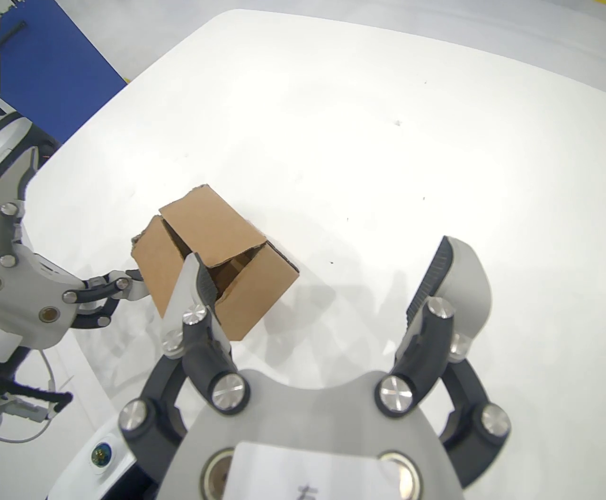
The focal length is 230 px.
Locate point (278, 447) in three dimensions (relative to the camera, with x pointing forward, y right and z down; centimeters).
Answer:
(4.8, -0.8, 4.6)

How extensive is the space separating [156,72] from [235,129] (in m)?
0.298

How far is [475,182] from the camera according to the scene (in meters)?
0.225

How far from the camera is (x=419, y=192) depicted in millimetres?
230

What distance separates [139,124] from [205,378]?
0.460 metres

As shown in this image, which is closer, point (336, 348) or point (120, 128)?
point (336, 348)

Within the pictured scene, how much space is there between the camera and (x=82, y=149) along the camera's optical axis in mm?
364

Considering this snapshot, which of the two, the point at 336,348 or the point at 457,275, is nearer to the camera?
the point at 457,275

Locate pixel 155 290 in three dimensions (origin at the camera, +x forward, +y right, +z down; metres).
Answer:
(0.145, -0.104, 0.033)

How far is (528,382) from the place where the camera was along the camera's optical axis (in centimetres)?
15.7

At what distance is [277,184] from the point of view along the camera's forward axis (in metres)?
0.261

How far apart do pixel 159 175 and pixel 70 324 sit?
0.216 metres

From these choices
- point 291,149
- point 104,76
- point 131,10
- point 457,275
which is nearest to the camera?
point 457,275

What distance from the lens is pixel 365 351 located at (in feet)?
0.599

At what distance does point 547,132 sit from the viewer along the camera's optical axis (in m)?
0.234

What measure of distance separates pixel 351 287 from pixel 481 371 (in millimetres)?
113

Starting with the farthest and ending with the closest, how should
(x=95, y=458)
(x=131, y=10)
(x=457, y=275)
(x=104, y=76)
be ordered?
(x=131, y=10) > (x=104, y=76) > (x=95, y=458) > (x=457, y=275)

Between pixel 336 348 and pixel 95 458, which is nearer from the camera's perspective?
pixel 336 348

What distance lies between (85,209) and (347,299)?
385 mm

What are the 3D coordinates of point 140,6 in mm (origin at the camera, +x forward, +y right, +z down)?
(2698, -2371, -3199)

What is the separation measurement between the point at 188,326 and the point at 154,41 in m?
3.284

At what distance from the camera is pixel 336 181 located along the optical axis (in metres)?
0.251

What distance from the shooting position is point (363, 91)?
0.986 feet
